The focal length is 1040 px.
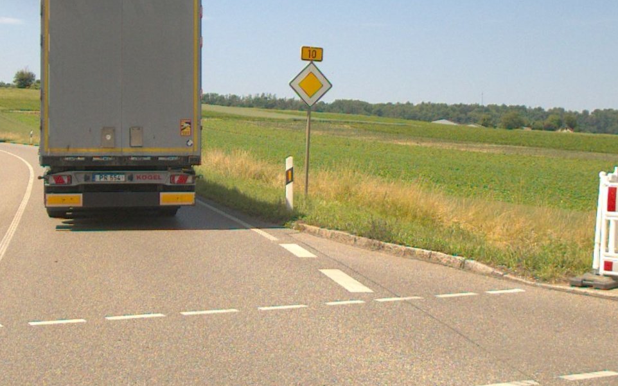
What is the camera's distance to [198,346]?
772cm

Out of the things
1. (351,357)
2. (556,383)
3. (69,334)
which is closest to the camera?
(556,383)

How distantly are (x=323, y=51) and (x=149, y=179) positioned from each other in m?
4.80

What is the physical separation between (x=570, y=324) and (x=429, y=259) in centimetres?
401

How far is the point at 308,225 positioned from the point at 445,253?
3879 millimetres

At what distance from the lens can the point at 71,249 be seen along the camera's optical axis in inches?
543

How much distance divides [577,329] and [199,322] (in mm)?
3169

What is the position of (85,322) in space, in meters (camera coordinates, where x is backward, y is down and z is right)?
(-8.58, 1.03, -1.86)

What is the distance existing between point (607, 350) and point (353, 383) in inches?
92.9

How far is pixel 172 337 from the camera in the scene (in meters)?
7.99

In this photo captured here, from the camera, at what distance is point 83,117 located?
50.8ft

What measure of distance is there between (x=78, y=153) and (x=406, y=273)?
603 cm

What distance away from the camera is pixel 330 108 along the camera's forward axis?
19303mm

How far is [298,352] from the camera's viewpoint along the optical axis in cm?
766

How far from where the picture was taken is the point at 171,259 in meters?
12.9

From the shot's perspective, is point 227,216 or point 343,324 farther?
point 227,216

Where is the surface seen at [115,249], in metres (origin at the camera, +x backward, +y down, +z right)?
(-13.87, 0.73, -2.61)

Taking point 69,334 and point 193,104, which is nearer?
point 69,334

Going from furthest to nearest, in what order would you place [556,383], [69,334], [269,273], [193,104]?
[193,104] → [269,273] → [69,334] → [556,383]

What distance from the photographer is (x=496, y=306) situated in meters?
9.93

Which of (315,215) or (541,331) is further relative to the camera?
(315,215)

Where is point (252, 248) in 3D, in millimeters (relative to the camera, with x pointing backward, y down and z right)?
(-14175, 712, -768)

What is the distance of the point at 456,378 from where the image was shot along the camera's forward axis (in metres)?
6.93
